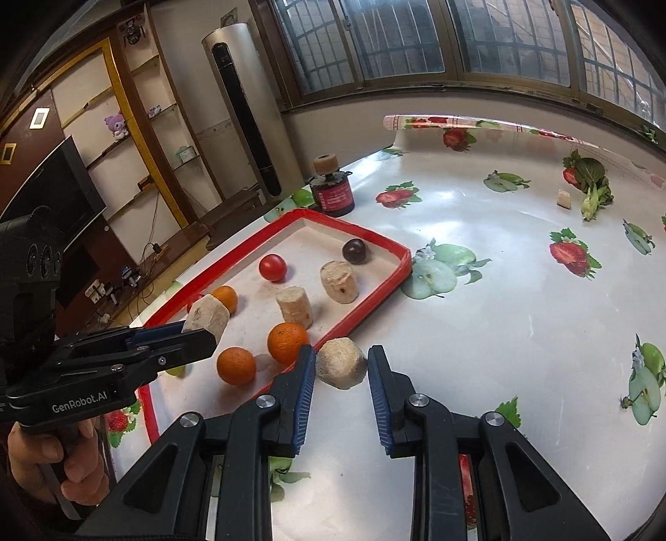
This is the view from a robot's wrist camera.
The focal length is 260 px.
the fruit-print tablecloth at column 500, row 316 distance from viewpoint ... 19.0 centimetres
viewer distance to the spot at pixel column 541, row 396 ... 13.1 centimetres
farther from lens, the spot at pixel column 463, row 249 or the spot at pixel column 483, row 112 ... the spot at pixel column 483, row 112
